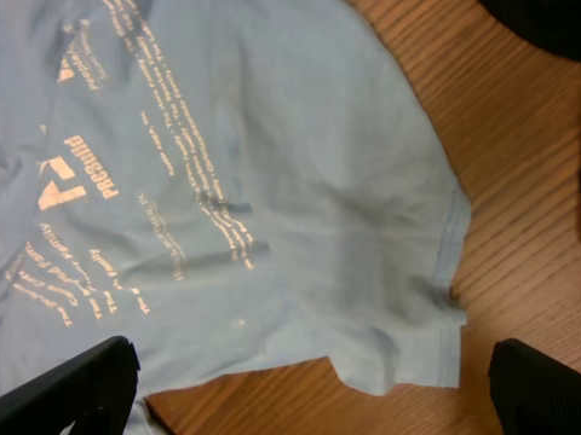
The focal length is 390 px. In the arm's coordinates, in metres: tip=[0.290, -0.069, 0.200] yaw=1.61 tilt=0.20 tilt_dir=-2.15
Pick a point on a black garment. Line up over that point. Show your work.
Black garment: at (573, 28)
Spot straight below the gripper: (360, 177)
Gap right in the picture ≈ 0.124 m
Gap up in the picture ≈ 0.099 m
Picture right, in the arm's axes = (cos(yaw), sin(yaw)) = (cos(1.61), sin(1.61)) = (-0.039, 0.999)
Picture up, in the arm's axes = (-sin(yaw), cos(yaw)) = (-0.999, -0.039)
Move = gap right × picture right + gap up × picture up = 0.124 × (-0.039, 0.999) + 0.099 × (-0.999, -0.039) = (-0.104, 0.120) m
Goal = tip + move = (0.290, -0.069) + (-0.104, 0.120) = (0.186, 0.051) m
Length of the move = √((-0.104)² + 0.120²) = 0.159 m
Lined up before the move (within 0.02 m)? 0.159 ≥ 0.02, so no
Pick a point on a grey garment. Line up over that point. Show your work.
Grey garment: at (193, 186)
Spot straight below the gripper: (360, 177)
Gap right in the picture ≈ -0.135 m
Gap up in the picture ≈ -0.014 m
Picture right, in the arm's axes = (cos(yaw), sin(yaw)) = (cos(1.61), sin(1.61)) = (-0.039, 0.999)
Picture up, in the arm's axes = (-sin(yaw), cos(yaw)) = (-0.999, -0.039)
Move = gap right × picture right + gap up × picture up = -0.135 × (-0.039, 0.999) + (-0.014) × (-0.999, -0.039) = (0.019, -0.134) m
Goal = tip + move = (0.290, -0.069) + (0.019, -0.134) = (0.309, -0.203) m
Length of the move = √(0.019² + (-0.134)²) = 0.135 m
Lined up before the move (within 0.02 m)? 0.135 ≥ 0.02, so no
